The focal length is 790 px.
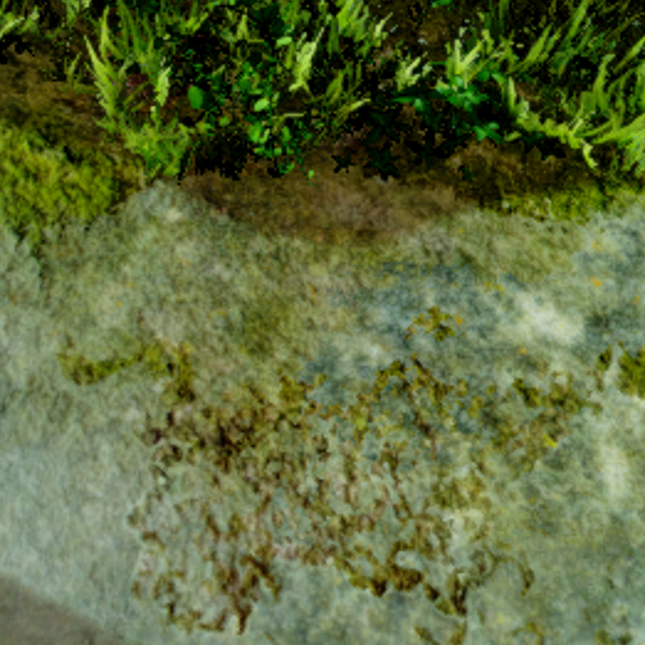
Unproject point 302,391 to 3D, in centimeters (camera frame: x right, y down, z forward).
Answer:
(-7, 25, 312)

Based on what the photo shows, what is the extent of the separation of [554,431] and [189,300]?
1546mm

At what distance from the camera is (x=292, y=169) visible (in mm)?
3645

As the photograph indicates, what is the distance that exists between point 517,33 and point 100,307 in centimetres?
265

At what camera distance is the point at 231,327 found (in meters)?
3.21

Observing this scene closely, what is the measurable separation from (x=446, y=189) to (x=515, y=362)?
36.2 inches

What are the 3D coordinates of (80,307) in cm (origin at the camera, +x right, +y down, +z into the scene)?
(-93, -8, 314)

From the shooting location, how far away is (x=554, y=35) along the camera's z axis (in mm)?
3966

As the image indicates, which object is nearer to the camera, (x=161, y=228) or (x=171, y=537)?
(x=171, y=537)

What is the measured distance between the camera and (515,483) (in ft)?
9.95

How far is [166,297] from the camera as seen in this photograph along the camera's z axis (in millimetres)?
3219

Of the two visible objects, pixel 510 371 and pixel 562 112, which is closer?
pixel 510 371

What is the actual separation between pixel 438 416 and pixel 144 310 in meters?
1.23

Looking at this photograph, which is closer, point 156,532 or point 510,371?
point 156,532

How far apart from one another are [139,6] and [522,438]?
2.79 m

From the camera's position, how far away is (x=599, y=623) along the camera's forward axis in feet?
9.25

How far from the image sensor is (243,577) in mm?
2801

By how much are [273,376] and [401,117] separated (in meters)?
1.57

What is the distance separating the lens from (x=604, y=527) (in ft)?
9.75

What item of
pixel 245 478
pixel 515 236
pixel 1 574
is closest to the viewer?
pixel 1 574

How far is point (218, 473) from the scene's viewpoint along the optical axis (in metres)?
2.94

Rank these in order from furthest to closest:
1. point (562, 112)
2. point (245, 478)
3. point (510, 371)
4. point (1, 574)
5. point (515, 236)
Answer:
point (562, 112)
point (515, 236)
point (510, 371)
point (245, 478)
point (1, 574)

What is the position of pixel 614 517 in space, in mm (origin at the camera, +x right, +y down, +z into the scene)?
(1091, 705, 2990)
